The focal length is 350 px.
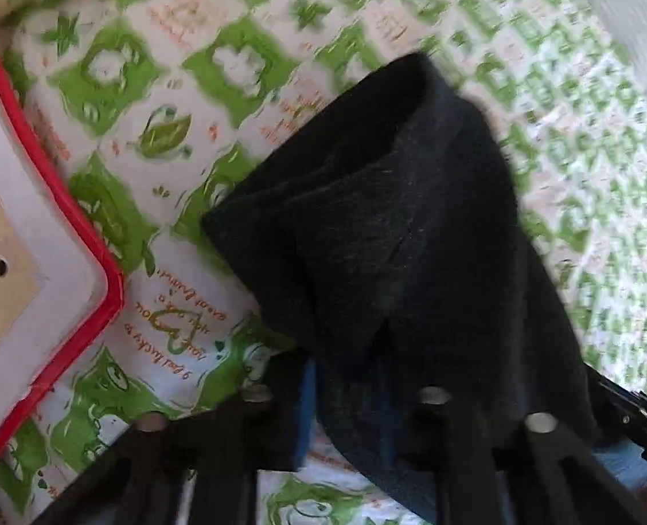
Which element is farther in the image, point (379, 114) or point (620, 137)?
point (620, 137)

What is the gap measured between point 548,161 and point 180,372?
0.885ft

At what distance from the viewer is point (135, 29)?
113 mm

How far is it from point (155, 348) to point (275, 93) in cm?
11.2

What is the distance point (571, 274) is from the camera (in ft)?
0.718

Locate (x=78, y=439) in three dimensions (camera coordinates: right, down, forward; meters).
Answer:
(-0.086, 0.063, 0.090)

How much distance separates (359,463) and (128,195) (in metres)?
0.131

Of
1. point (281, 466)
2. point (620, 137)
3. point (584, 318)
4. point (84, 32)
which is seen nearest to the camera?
point (281, 466)

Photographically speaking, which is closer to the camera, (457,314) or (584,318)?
(457,314)

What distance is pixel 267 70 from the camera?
139 mm

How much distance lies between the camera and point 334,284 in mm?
111

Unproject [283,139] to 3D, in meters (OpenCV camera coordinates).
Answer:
(-0.017, -0.050, 0.140)

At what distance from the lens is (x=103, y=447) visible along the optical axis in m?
0.094

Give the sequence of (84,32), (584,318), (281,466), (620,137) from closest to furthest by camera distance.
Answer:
(281,466) → (84,32) → (584,318) → (620,137)

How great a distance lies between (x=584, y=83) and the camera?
0.862ft

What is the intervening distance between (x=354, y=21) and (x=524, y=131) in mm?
145

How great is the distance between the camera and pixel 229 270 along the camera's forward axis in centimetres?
12.4

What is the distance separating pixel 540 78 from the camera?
234 mm

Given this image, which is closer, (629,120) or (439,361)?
(439,361)

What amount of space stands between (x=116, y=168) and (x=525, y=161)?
0.787ft

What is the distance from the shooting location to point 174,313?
0.372ft

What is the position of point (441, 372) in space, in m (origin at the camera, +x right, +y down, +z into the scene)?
(0.045, 0.043, 0.127)
